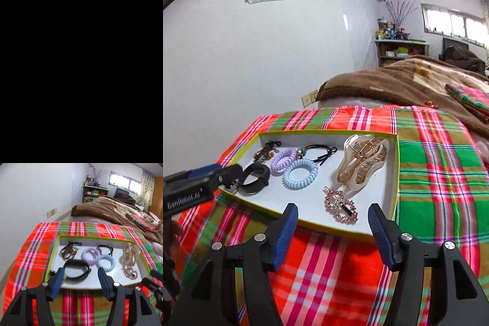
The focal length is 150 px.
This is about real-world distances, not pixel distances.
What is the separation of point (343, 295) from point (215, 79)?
3.264ft

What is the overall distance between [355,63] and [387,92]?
141.0cm

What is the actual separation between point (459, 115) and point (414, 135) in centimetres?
26.3

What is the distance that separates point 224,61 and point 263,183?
855 millimetres

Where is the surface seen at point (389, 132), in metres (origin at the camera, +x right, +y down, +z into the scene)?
(0.116, -0.058, 0.265)

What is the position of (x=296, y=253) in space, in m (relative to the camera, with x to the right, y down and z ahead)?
(-0.034, 0.100, 0.147)

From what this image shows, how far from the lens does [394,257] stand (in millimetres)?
62

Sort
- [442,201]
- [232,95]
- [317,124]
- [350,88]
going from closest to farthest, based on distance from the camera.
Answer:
[442,201] < [317,124] < [350,88] < [232,95]

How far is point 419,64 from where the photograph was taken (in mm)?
695

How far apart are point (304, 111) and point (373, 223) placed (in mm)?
360

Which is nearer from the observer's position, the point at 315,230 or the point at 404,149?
the point at 315,230

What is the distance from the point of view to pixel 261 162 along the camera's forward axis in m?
0.280

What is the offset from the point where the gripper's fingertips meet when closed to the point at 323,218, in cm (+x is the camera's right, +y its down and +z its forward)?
(-0.9, 2.4, 4.4)

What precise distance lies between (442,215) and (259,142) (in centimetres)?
35.1

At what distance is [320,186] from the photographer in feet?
0.681

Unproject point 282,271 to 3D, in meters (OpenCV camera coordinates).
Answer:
(-0.048, 0.118, 0.133)

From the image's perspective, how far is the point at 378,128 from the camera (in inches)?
10.80

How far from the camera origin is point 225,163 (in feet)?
1.049

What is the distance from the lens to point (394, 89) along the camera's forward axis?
0.408 m

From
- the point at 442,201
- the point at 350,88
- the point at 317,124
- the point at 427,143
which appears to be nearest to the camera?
the point at 442,201

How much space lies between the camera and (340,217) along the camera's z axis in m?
0.168

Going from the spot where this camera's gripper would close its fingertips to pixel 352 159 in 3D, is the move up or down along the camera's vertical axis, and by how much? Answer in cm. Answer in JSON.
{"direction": "up", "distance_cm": 4.4}

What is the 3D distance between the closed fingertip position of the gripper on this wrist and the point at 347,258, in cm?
5.8

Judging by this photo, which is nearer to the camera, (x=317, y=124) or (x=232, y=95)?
(x=317, y=124)

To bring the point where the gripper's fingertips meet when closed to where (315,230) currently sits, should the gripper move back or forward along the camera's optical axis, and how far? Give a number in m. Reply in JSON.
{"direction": "forward", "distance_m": 0.033}

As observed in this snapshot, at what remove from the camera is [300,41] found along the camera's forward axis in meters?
0.887

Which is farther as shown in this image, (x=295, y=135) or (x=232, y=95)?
(x=232, y=95)
